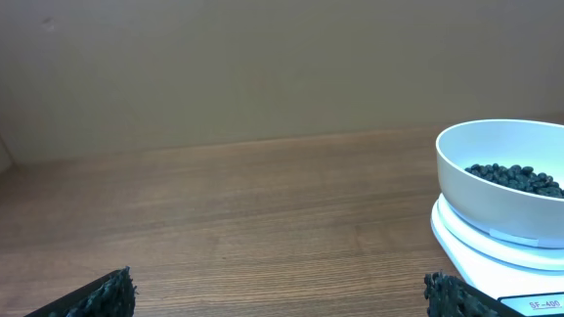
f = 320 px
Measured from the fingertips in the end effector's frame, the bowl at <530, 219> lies 18.7 centimeters to the right, 6.4 centimeters down and 13.3 centimeters forward.
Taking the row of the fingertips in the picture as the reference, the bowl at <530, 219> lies above it.
